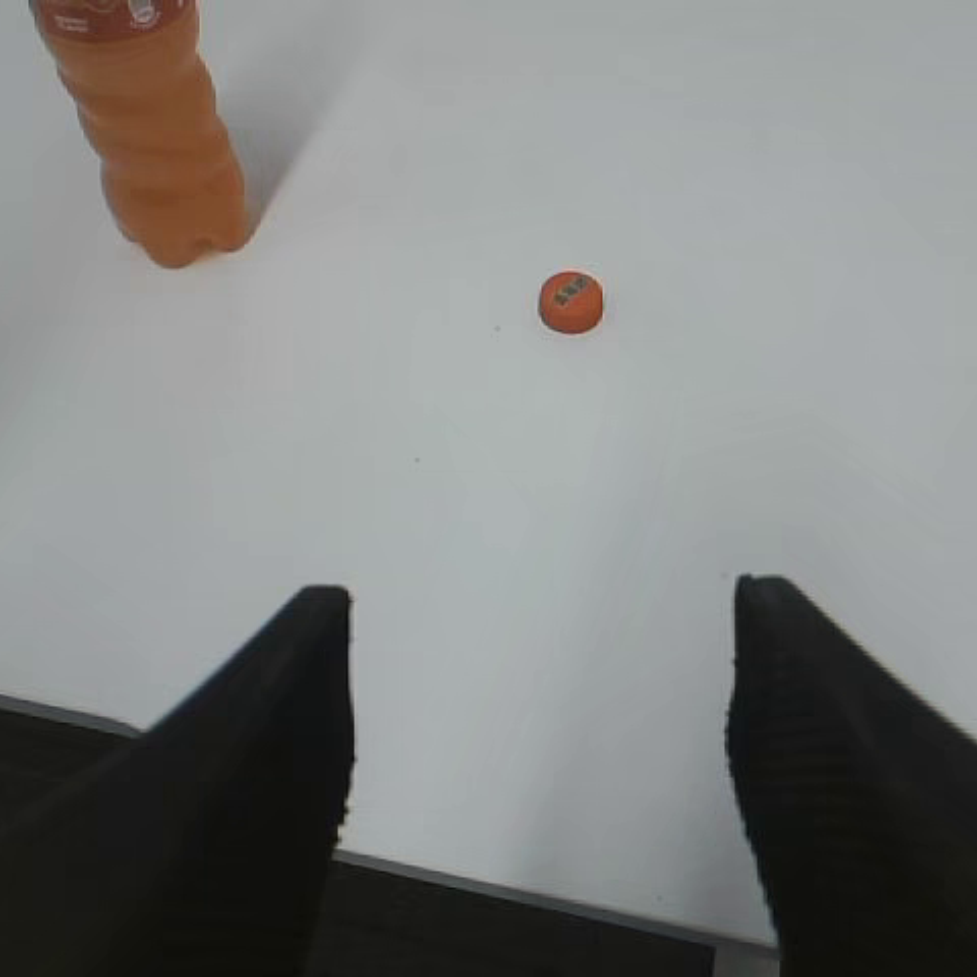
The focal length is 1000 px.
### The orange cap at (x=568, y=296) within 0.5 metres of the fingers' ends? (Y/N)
Y.

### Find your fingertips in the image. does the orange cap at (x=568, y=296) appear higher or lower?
Higher.

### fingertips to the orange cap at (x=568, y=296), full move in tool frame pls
Right: 0.015 metres; down: 0.046 metres; forward: 0.327 metres.

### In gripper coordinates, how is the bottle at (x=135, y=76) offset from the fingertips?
Left: 0.152 metres; up: 0.045 metres; forward: 0.313 metres.

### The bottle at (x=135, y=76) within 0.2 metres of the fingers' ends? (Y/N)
N.

